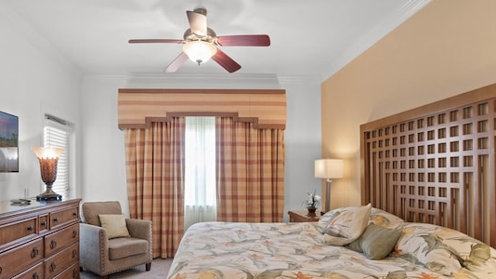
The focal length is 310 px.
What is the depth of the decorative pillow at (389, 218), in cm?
269.7
